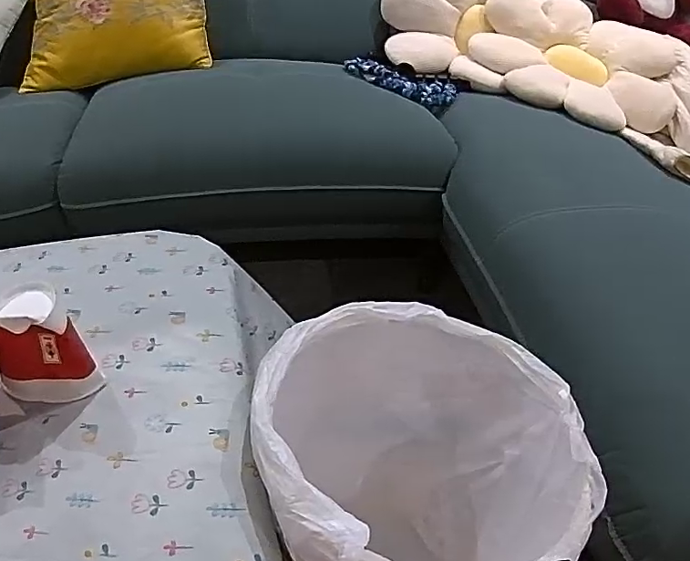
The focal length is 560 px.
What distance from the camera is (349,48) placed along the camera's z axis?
134.5 cm

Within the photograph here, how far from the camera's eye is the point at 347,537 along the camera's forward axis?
28.9 centimetres

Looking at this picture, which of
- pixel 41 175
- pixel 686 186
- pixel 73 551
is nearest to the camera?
pixel 73 551

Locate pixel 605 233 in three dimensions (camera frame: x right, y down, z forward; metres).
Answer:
(0.386, -0.086, 0.783)

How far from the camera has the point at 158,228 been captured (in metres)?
0.941

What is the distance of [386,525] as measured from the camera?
54.7cm

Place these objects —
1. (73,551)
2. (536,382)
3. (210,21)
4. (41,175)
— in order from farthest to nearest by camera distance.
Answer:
(210,21)
(41,175)
(536,382)
(73,551)

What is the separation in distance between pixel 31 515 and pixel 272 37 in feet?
4.075

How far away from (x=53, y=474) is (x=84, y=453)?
2.7cm

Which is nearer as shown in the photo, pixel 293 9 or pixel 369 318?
pixel 369 318

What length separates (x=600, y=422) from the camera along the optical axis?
1.874 ft

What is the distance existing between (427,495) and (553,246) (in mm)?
401

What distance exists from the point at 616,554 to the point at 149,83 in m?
1.139

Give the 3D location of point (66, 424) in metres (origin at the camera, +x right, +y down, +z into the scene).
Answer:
(-0.204, 0.098, 0.367)

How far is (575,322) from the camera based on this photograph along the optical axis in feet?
2.161

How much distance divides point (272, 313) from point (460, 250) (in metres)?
0.438

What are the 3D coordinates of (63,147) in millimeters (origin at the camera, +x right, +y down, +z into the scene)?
(-485, -260, 900)

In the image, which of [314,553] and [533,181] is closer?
[314,553]

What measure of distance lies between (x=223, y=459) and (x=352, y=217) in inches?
28.14

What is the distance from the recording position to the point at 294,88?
107.8cm

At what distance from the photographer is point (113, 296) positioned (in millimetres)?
487

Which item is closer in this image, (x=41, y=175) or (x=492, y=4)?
(x=41, y=175)

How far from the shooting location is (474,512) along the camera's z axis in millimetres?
506
